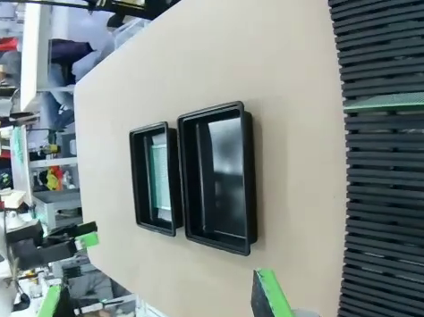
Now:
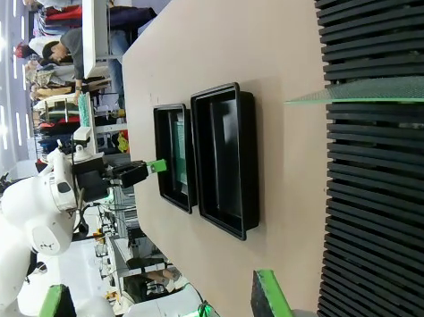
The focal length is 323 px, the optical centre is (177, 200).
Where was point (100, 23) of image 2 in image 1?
[42, 53]
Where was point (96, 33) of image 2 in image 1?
[38, 63]
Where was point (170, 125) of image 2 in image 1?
[146, 149]
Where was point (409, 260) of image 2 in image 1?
out of view
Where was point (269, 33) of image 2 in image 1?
[273, 56]
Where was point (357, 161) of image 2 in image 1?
[377, 164]
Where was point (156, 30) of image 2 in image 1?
[125, 55]
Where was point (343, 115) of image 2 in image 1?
[361, 126]
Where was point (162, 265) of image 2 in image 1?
[99, 305]
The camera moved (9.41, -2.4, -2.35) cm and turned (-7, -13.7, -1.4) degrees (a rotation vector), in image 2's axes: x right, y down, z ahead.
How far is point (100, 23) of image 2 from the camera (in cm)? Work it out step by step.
Same point in image 1: (42, 53)
Lens distortion: too large to triangulate
Depth ~ 169.3 cm
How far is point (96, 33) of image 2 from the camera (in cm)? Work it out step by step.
Same point in image 1: (38, 63)
Lens distortion: too large to triangulate
Depth ~ 170.1 cm
